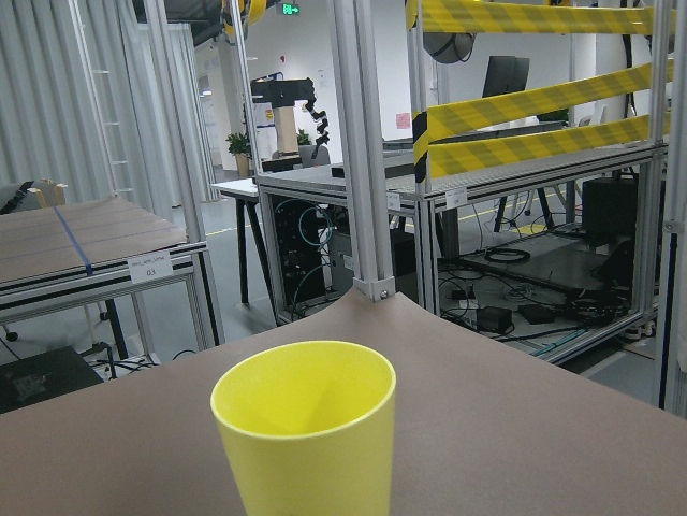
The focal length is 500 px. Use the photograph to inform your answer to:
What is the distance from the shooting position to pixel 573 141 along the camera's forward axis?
1.704 metres

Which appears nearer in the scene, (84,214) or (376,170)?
(376,170)

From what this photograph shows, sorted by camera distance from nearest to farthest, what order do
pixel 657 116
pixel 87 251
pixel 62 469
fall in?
pixel 62 469, pixel 87 251, pixel 657 116

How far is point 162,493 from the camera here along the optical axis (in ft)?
0.934

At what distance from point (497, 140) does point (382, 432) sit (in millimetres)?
1454

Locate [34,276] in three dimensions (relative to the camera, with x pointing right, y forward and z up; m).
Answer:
(-0.553, 0.890, -0.030)

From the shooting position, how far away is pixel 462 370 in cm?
38.1

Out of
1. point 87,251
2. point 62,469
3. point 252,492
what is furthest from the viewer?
point 87,251

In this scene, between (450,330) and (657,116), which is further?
(657,116)

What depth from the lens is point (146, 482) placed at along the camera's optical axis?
29.7cm

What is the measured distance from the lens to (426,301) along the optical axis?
1446 mm

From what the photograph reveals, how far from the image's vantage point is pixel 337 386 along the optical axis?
0.254 m

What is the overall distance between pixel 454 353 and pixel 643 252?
195.0 cm

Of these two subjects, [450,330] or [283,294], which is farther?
[283,294]

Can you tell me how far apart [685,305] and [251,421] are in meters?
0.810

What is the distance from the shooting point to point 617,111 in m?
1.910

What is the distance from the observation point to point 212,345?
3.588 ft

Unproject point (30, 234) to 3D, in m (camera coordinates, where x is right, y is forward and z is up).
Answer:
(-0.848, 1.347, 0.068)

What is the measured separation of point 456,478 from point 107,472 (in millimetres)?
212

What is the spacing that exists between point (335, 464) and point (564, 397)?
0.211 m

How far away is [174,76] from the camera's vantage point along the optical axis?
0.959 m

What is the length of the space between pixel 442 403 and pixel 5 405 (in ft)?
4.864

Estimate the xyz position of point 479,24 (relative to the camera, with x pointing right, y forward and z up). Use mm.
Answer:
(381, 1397, 661)
